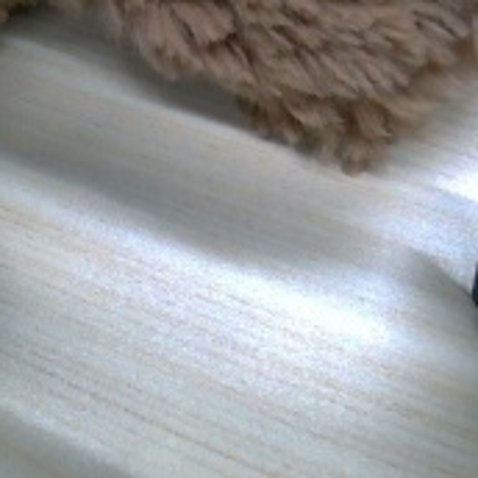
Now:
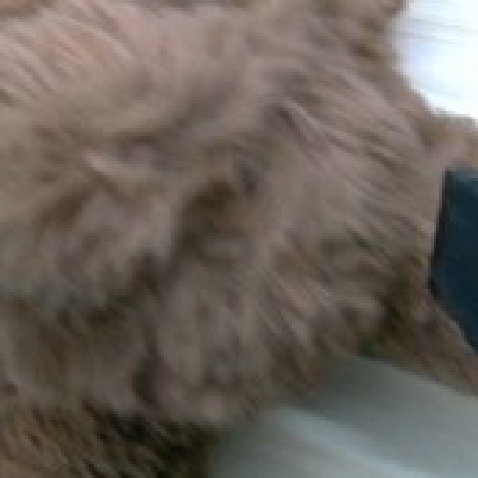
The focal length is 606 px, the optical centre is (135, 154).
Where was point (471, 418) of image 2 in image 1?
[287, 168]
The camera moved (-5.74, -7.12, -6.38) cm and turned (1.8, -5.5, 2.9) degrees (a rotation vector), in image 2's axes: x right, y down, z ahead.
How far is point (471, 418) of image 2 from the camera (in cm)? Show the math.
Same point in image 1: (287, 168)
Lens distortion: small
With the camera's turn undone = (287, 168) rotated by (-1.8, 5.5, -2.9) degrees = (352, 178)
Parallax in y = 178 - 418 = -240 px
Pixels from centre = 178 - 154 = 24 px
Depth = (focal length * move down - pixels from centre * move ahead) / parallax = (606 * (-7.12) - 24 * (-6.38)) / (-240) = (-4314.72 - (-153.12)) / (-240) = -4161.6 / (-240) = 17.3 cm
